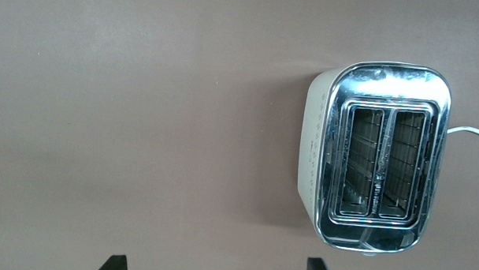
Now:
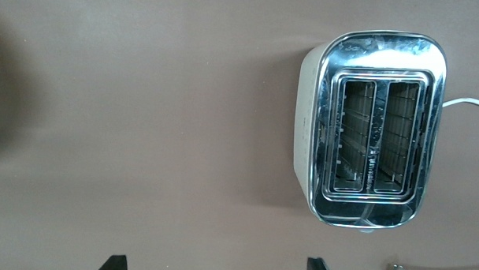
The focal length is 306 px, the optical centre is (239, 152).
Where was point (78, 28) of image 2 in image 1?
[92, 43]
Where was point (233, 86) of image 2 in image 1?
[241, 106]
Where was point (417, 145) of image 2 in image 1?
[421, 172]
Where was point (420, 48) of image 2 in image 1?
[426, 80]
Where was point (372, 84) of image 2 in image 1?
[379, 111]
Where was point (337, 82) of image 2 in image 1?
[346, 109]
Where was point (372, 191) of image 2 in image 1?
[377, 215]
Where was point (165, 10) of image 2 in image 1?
[178, 30]
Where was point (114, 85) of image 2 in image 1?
[124, 100]
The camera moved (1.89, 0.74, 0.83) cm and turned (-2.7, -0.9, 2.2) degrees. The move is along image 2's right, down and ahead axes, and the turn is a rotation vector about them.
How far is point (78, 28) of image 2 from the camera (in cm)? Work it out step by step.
Same point in image 1: (92, 43)
Lens distortion: small
With the camera's turn undone = (92, 43) rotated by (2.7, 0.9, -2.2) degrees = (91, 33)
Shift in x = 91 - 78 = 13 px
Pixels from centre = 91 - 239 = -148 px
Depth = (focal length * move right - pixels from centre * move ahead) / shift = (306 * 1.89 - (-148) * 0.83) / 13 = (578.34 - (-122.84)) / 13 = 701.18 / 13 = 53.9 cm
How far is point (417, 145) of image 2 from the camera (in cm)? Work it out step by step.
Same point in image 1: (421, 172)
Lens distortion: small
With the camera's turn undone = (421, 172) rotated by (2.7, 0.9, -2.2) degrees = (428, 151)
Shift in x = 428 - 417 = 11 px
Pixels from centre = 428 - 239 = 189 px
Depth = (focal length * move right - pixels from centre * move ahead) / shift = (306 * 1.89 - 189 * 0.83) / 11 = (578.34 - 156.87) / 11 = 421.47 / 11 = 38.3 cm
